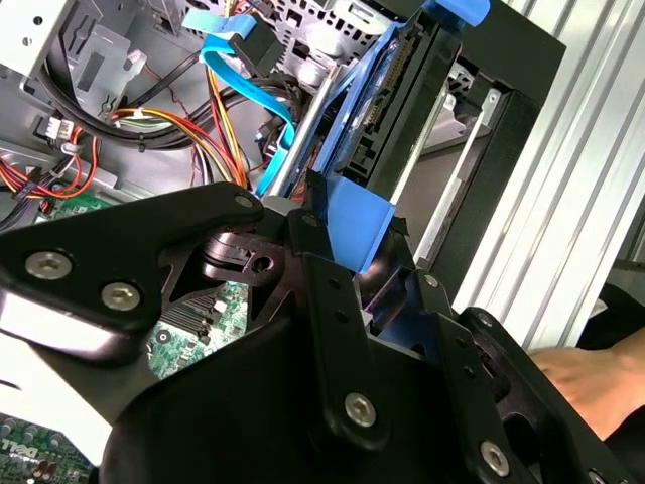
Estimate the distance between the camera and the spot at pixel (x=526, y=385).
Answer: 0.097 meters
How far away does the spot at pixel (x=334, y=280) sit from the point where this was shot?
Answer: 0.092 meters
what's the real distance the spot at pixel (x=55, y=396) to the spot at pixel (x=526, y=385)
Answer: 0.099 meters
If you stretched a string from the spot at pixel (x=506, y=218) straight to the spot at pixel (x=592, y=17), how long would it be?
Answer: 0.227 meters
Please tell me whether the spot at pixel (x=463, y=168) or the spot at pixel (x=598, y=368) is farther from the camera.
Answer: the spot at pixel (x=598, y=368)
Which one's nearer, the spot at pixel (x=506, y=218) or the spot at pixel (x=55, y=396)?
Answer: the spot at pixel (x=55, y=396)
